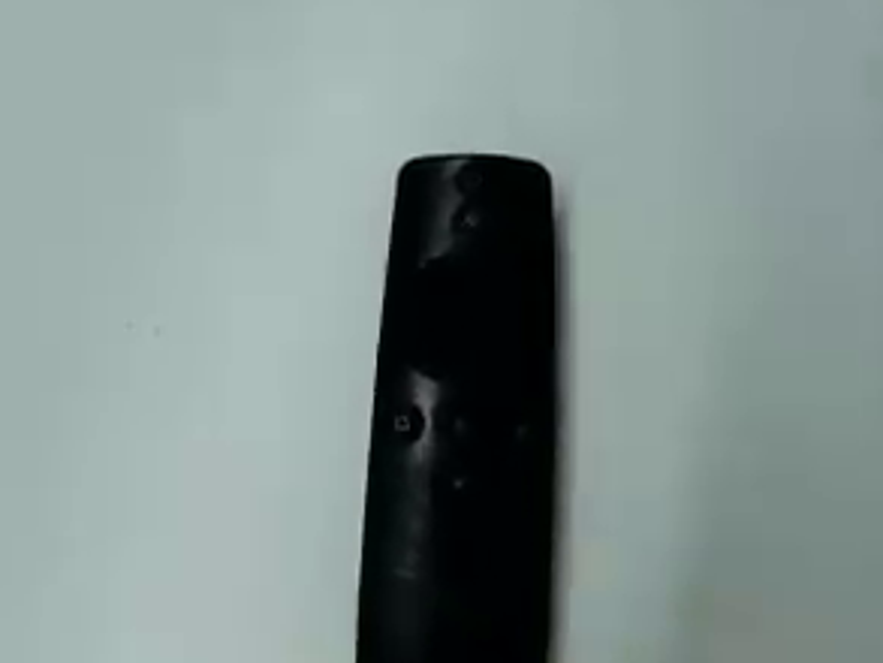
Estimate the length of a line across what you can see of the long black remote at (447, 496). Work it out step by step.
Actual size ≈ 3.4 cm
Edges: (369, 490), (552, 506)
Size in pixels = √((552 − 369)² + (506 − 490)²) = 184 px
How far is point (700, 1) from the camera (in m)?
0.182
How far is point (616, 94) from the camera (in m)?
0.168
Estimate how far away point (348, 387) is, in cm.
14.5
